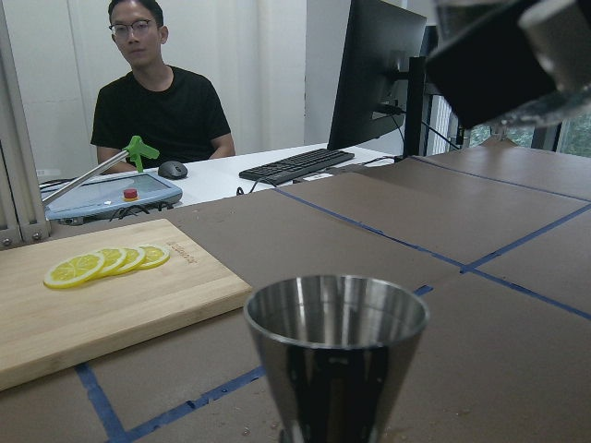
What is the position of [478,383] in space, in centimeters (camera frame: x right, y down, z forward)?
(13.7, 12.0, 32.2)

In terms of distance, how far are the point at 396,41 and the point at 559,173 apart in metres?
0.48

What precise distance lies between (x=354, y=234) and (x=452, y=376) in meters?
0.28

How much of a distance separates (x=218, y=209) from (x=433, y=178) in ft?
1.49

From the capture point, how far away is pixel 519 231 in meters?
0.61

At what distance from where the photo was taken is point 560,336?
0.38 m

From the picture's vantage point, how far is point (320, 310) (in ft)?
0.45

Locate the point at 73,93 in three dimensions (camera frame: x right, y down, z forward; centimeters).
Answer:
(-116.3, -68.1, 223.9)

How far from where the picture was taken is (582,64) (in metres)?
0.08

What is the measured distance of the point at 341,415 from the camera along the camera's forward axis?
0.10 meters

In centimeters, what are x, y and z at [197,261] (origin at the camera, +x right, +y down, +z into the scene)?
(-10.8, 4.1, 47.1)

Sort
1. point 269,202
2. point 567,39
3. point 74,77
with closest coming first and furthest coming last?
point 567,39
point 269,202
point 74,77

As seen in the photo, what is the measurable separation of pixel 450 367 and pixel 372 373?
0.907 feet

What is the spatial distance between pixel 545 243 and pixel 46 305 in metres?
0.59

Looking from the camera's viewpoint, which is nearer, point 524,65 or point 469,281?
point 524,65

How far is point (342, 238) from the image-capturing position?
0.58 meters

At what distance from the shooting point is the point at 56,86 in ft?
7.17

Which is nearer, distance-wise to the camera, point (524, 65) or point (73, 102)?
point (524, 65)

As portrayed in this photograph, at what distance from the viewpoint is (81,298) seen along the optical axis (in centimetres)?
39.6

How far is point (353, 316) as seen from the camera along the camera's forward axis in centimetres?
13.5

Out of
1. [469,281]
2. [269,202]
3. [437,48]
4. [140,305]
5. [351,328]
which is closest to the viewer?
[437,48]

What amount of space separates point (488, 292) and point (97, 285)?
0.40m

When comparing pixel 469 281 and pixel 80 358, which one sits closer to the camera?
pixel 80 358
